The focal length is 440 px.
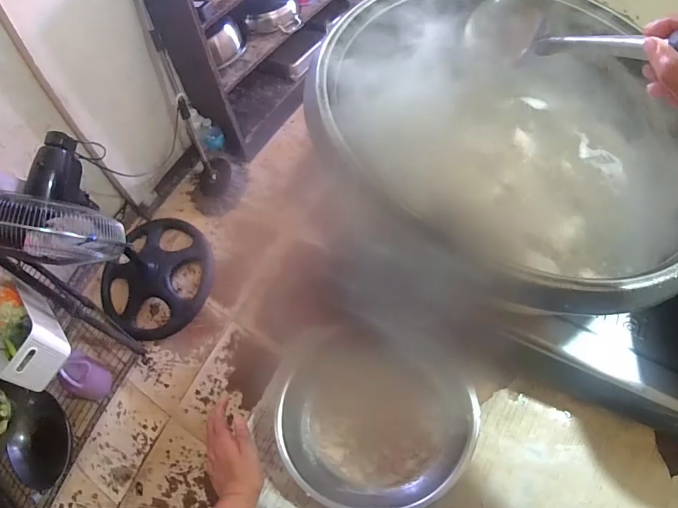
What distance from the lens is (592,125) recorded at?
19.47 inches

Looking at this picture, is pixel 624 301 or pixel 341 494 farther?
pixel 341 494

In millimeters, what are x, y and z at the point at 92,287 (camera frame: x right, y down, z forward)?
(-1064, 133, 1686)

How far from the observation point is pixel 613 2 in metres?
0.47

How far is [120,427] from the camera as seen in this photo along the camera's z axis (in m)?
1.39

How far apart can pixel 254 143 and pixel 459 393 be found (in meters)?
1.53

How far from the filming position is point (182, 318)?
156.2 centimetres

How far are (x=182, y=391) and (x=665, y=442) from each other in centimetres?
142.3

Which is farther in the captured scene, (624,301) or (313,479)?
(313,479)

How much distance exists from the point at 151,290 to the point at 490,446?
1.41 m

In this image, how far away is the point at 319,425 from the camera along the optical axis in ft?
1.84

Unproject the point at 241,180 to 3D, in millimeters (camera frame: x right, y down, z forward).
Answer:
(-428, -319, 1883)

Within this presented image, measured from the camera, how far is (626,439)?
497 millimetres

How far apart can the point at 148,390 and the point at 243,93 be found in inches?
51.66

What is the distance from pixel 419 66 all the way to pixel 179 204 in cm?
156.7

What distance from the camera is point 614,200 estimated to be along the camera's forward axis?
0.44 m

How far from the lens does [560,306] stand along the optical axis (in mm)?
307

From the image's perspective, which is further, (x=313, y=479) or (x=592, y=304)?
(x=313, y=479)

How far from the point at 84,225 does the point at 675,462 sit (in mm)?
1458

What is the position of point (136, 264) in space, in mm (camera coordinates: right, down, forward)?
(-787, 35, 1589)

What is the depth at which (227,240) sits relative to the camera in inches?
72.61
